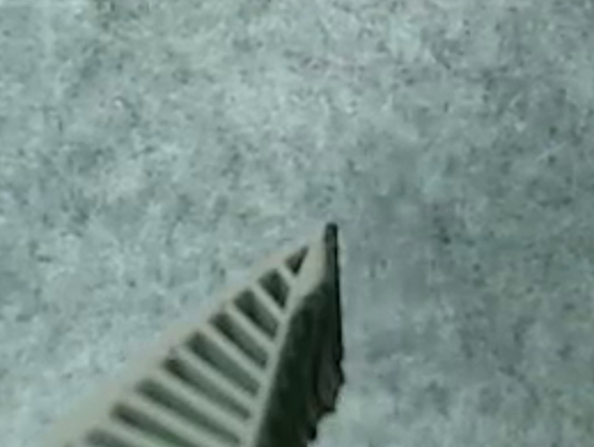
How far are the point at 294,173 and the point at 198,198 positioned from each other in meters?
0.014

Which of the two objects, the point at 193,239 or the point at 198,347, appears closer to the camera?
the point at 198,347

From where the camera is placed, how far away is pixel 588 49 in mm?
158

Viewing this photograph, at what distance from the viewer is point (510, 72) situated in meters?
0.157

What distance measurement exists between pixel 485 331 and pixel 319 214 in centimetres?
3.0

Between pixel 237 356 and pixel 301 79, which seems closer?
pixel 237 356

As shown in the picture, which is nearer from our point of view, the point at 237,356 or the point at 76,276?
the point at 237,356

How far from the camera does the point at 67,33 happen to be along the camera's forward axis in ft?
0.510

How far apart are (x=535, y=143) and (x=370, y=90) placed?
0.088 feet

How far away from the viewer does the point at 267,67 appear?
156mm

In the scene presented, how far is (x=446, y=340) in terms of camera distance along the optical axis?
0.156 m

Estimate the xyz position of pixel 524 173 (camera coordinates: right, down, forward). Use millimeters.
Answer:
(35, -7, 157)

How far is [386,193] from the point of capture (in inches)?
6.14

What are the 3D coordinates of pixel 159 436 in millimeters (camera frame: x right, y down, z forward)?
(-12, 19, 100)

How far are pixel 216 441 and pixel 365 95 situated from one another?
0.073 meters

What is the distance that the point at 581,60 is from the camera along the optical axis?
0.158 m

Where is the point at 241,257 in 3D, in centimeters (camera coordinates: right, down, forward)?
(-0.8, 0.5, 15.5)

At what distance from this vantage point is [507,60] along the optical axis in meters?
0.158

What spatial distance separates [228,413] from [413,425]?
6.1cm

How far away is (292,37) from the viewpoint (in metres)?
0.157

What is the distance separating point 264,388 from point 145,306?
0.056 metres
